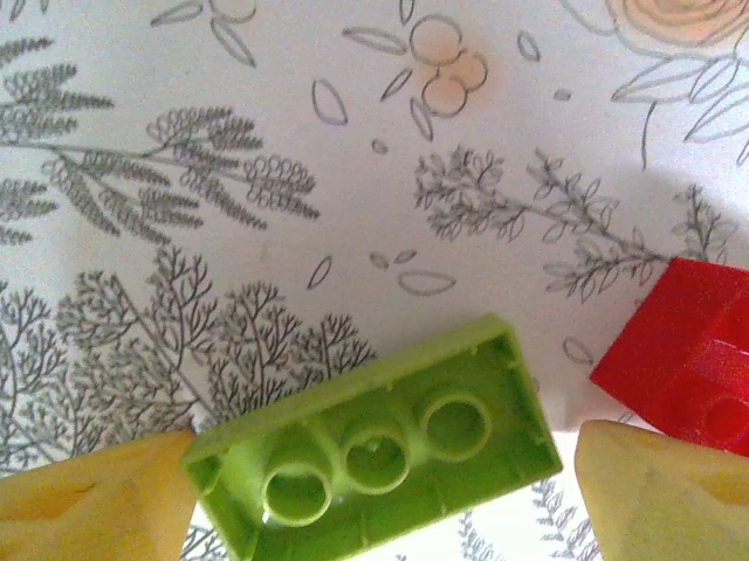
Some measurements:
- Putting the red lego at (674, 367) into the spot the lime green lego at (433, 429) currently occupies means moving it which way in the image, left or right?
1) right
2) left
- 2
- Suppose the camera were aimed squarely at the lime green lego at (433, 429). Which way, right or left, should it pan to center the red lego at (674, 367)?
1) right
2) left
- 1
